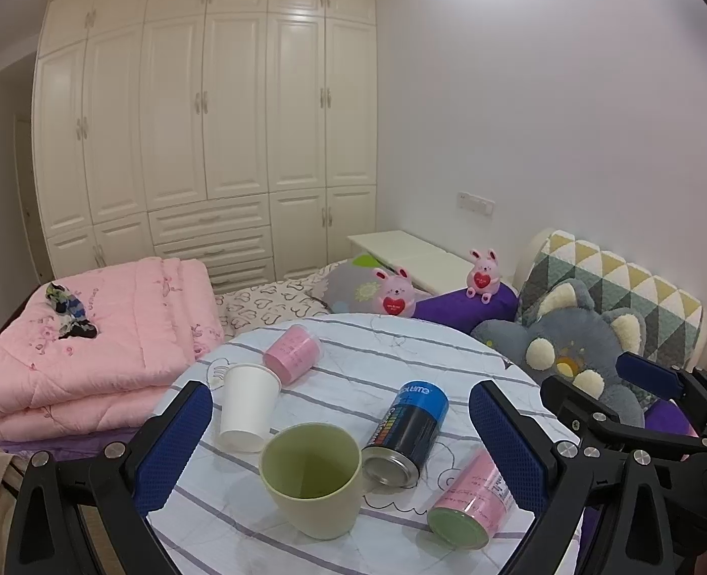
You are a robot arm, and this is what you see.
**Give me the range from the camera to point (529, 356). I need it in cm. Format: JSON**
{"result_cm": 77.5}

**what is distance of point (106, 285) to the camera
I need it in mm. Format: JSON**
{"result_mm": 1000}

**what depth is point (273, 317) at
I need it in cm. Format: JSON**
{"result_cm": 136.5}

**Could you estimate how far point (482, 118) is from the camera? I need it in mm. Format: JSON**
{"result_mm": 1229}

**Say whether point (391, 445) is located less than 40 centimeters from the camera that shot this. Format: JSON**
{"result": true}

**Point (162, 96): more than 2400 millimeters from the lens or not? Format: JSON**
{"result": false}

